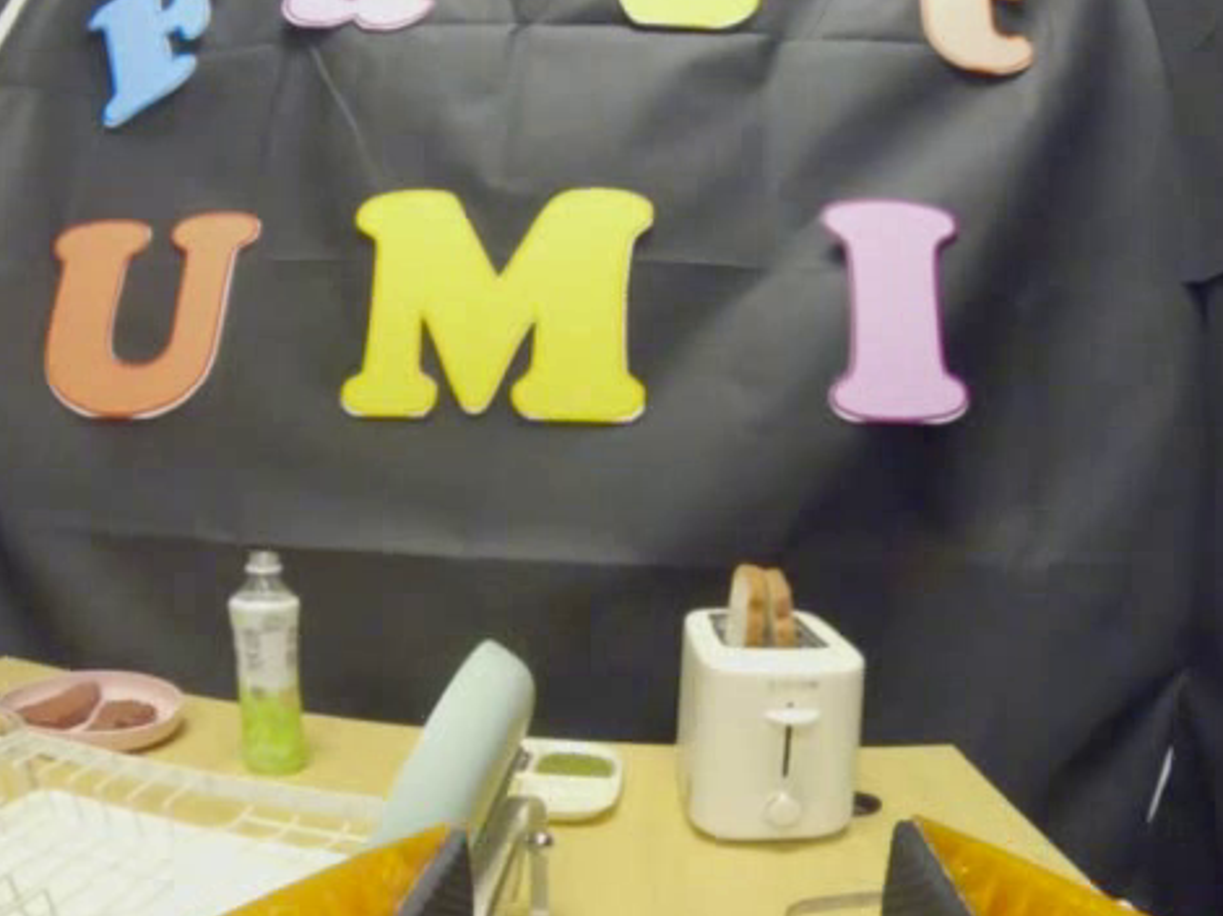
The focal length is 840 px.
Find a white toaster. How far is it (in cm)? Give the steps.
Pixel: (771, 724)
Edges: (676, 720), (861, 728)
Size in pixels = √((861 - 676)² + (728 - 720)²) = 185 px
True size ≈ 12.9 cm
Distance from the camera = focal length · true size / size in pixels = 840 · 12.9 / 185 = 58.6 cm
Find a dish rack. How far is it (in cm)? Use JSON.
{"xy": [50, 847], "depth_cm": 37.2}
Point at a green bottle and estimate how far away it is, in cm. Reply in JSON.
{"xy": [269, 667], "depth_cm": 61.3}
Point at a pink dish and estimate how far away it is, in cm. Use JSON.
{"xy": [97, 706], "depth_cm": 67.5}
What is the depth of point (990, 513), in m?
0.867
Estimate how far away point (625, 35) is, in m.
0.836
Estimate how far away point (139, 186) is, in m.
0.803
